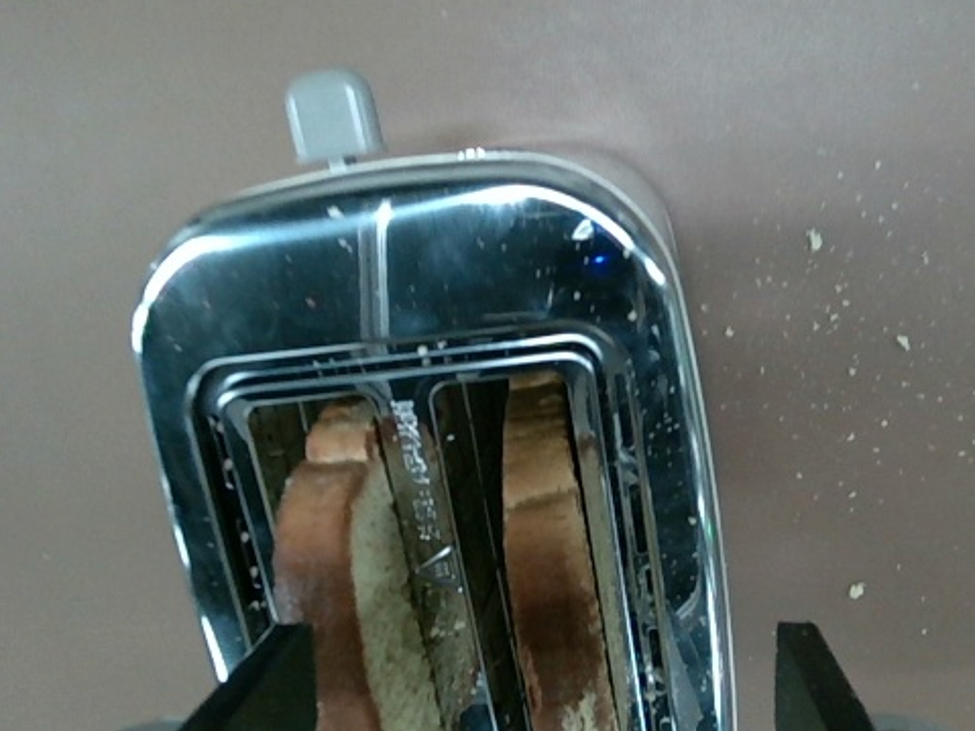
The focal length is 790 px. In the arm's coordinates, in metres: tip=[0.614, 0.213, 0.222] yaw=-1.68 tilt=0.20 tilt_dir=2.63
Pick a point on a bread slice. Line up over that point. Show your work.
Bread slice: pixel (546, 548)
Where the gripper would land: (551, 620)
Error right in the picture ≈ -0.002 m
Error up in the picture ≈ 0.013 m
Picture right, in the arm's axes = (cos(yaw), sin(yaw)) = (cos(-1.68), sin(-1.68)) = (-0.109, -0.994)
Picture up, in the arm's axes = (-sin(yaw), cos(yaw)) = (0.994, -0.109)
Move = error right × picture right + error up × picture up = -0.002 × (-0.109, -0.994) + 0.013 × (0.994, -0.109) = (0.013, 0.001) m
Goal = tip + move = (0.614, 0.213) + (0.013, 0.001) = (0.627, 0.214) m
Distance to move = √(0.013² + 0.001²) = 0.013 m
Lined up to begin with (within 0.02 m)? 0.013 < 0.02, so yes
